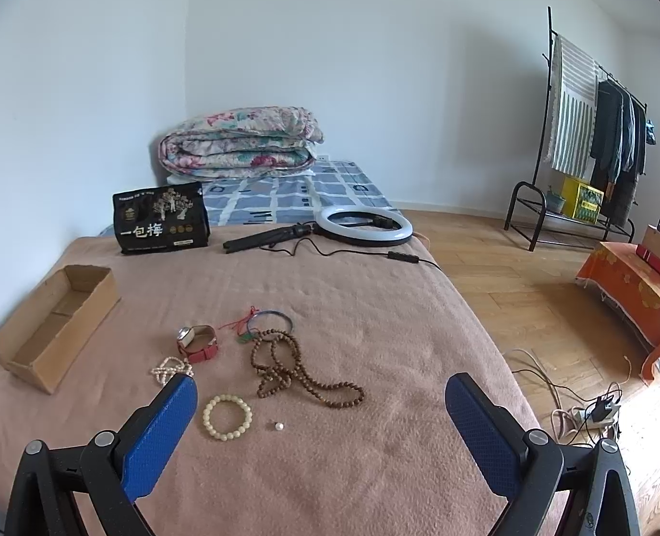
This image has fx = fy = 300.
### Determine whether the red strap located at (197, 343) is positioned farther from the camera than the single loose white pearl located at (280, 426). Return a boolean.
true

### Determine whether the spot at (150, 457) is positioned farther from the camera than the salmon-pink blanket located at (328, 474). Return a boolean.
false

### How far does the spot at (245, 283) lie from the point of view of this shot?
523 mm

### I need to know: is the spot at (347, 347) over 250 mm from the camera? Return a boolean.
true

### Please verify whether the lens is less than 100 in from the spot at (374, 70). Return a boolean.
true

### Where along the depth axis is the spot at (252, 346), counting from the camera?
391 mm

